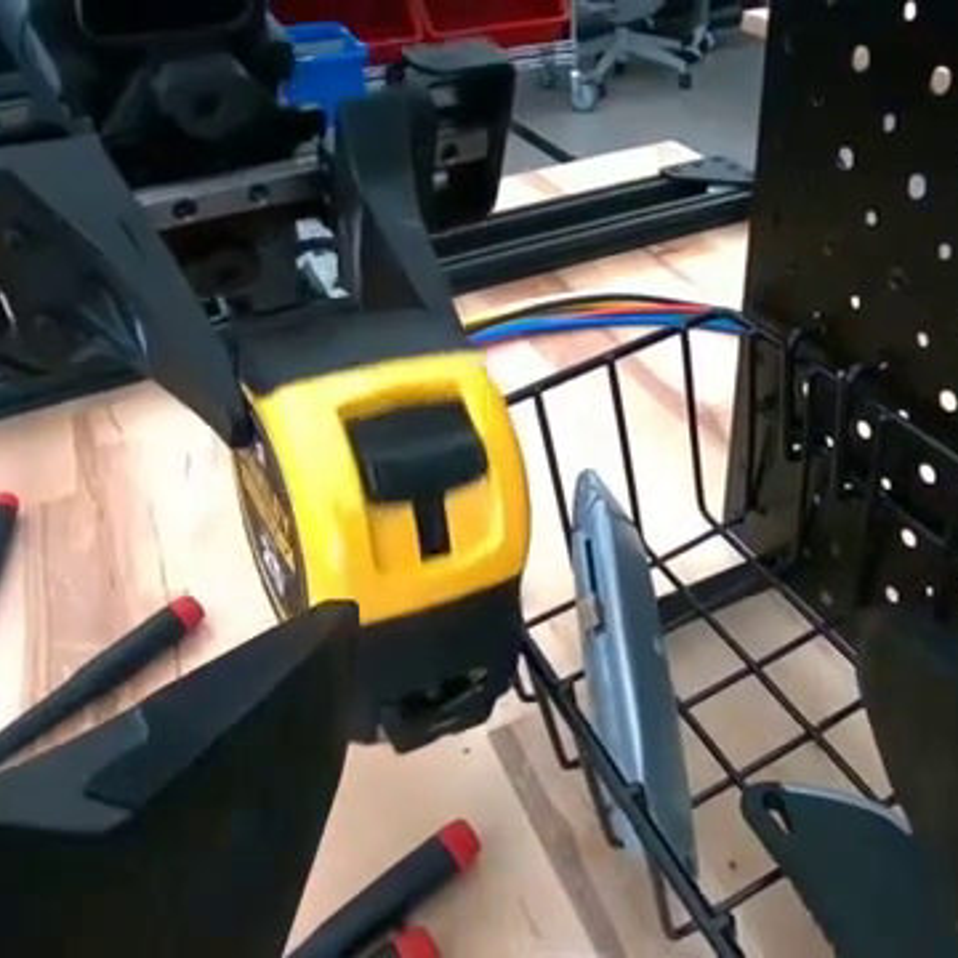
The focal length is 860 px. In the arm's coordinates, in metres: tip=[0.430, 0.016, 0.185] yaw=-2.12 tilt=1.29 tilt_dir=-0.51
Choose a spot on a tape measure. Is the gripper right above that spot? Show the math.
Tape measure: pixel (379, 469)
Spot straight below the gripper: below the image
Offset right in the image: about -0.041 m
Offset up in the image: about 0.053 m
Image right, in the arm's axes = (cos(yaw), sin(yaw)) = (cos(-2.12), sin(-2.12)) = (-0.522, -0.853)
Image up, in the arm's axes = (-sin(yaw), cos(yaw)) = (0.853, -0.522)
Move = offset right * image right + offset up * image up = -0.041 * (-0.522, -0.853) + 0.053 * (0.853, -0.522) = (0.067, 0.007) m
New position = tip + move = (0.430, 0.016) + (0.067, 0.007) = (0.497, 0.023) m
Distance to move = sqrt(0.067^2 + 0.007^2) = 0.067 m
Lined up (within 0.02 m)? 0.067 >= 0.02, so no
